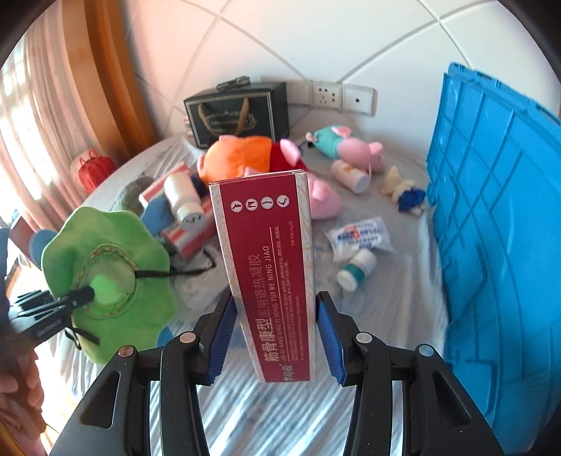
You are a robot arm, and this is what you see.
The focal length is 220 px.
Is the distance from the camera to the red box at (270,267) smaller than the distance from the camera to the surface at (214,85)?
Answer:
yep
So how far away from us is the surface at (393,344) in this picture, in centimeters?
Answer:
22.9
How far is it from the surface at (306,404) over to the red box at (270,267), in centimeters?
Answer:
20.7
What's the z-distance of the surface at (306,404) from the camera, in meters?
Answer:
0.200
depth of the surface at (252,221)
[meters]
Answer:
0.102
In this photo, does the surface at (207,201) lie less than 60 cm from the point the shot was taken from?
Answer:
yep
